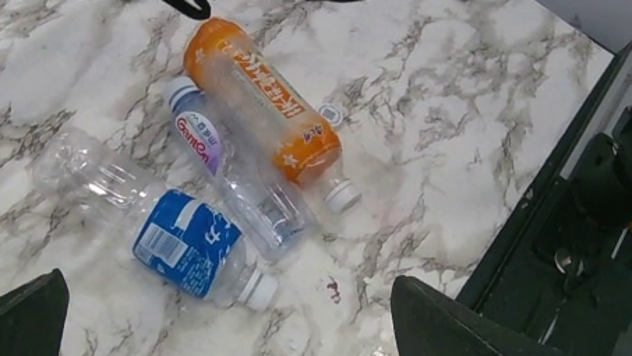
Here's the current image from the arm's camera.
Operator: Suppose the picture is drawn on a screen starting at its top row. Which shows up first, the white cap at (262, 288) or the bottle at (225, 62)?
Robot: the bottle
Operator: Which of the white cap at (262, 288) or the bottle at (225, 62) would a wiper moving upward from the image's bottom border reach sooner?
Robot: the white cap
